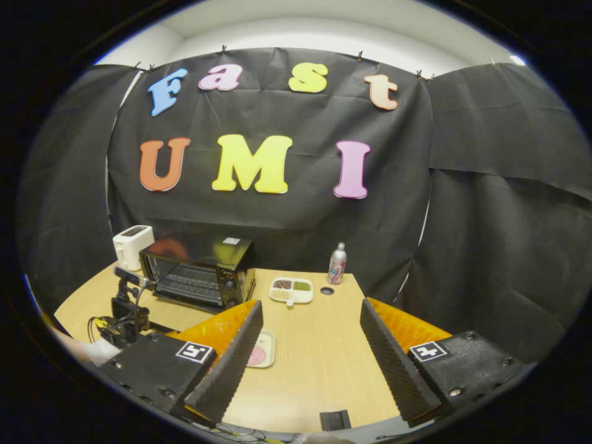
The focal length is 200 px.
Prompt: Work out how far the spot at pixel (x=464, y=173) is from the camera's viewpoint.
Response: Roughly 62.9 cm

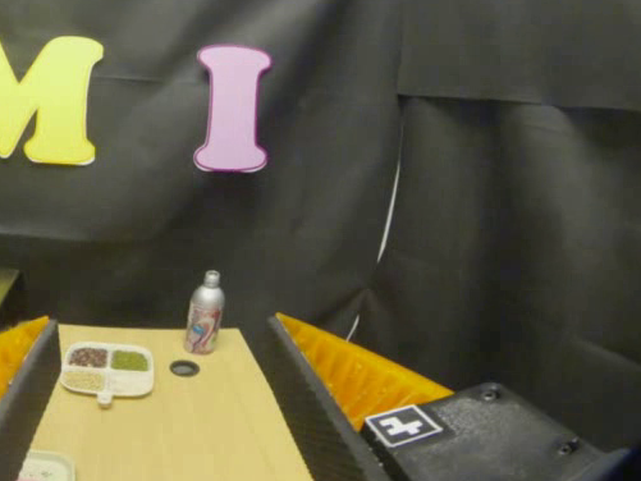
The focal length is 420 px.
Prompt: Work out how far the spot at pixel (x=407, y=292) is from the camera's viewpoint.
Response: Roughly 101.8 cm

